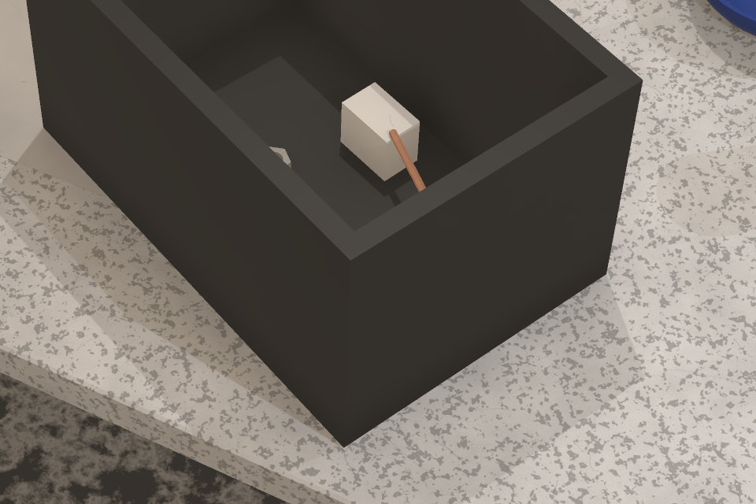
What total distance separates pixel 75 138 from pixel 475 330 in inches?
10.91

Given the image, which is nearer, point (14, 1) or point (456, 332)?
point (456, 332)

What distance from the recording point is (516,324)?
1251 millimetres

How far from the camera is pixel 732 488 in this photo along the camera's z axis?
3.933 feet

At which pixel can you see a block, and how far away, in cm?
(374,127), 130.2 cm

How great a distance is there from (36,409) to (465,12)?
107.4cm

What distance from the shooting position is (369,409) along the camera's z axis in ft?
3.925

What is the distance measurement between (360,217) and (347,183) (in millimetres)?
28

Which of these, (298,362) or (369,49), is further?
(369,49)

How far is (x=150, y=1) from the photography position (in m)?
1.313

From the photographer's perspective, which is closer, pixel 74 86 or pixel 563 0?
pixel 74 86

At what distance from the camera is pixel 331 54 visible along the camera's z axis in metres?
1.388

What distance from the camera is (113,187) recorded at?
1298 millimetres

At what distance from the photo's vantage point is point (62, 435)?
7.141 ft

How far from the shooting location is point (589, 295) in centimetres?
127.9

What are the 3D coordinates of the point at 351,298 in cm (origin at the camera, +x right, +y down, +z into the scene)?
(-1.3, 2.3, 109.9)

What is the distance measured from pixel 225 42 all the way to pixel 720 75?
1.048 ft

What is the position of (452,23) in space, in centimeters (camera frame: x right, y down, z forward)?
(4.3, -13.3, 126.0)
